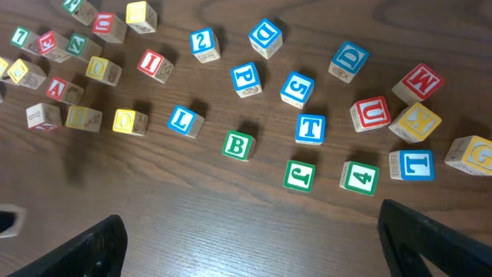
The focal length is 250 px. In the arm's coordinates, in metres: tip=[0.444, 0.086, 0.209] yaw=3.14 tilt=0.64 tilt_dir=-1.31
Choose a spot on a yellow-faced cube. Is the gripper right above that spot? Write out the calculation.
Yellow-faced cube: at (131, 119)
Where the gripper would land: (277, 198)
Gap right in the picture ~ -0.184 m
Gap up in the picture ~ 0.098 m
Picture right, in the arm's axes = (cos(yaw), sin(yaw)) = (cos(3.14), sin(3.14)) = (-1.000, 0.002)
Picture up, in the arm's axes = (-sin(yaw), cos(yaw)) = (-0.002, -1.000)
Move = gap right * picture right + gap up * picture up = -0.184 * (-1.000, 0.002) + 0.098 * (-0.002, -1.000) = (0.184, -0.098) m
Goal = tip + move = (0.444, 0.086) + (0.184, -0.098) = (0.628, -0.012) m
Distance to move = sqrt(0.184**2 + (-0.098)**2) = 0.208 m
Lined up (within 0.02 m)? 0.208 >= 0.02, so no
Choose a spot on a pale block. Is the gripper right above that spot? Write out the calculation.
Pale block: at (43, 115)
Where the gripper would land: (277, 198)
Gap right in the picture ~ -0.328 m
Gap up in the picture ~ 0.110 m
Picture right, in the arm's axes = (cos(yaw), sin(yaw)) = (cos(3.14), sin(3.14)) = (-1.000, 0.002)
Picture up, in the arm's axes = (-sin(yaw), cos(yaw)) = (-0.002, -1.000)
Move = gap right * picture right + gap up * picture up = -0.328 * (-1.000, 0.002) + 0.110 * (-0.002, -1.000) = (0.328, -0.111) m
Goal = tip + move = (0.444, 0.086) + (0.328, -0.111) = (0.772, -0.025) m
Distance to move = sqrt(0.328**2 + (-0.111)**2) = 0.346 m
Lined up (within 0.02 m)? 0.346 >= 0.02, so no
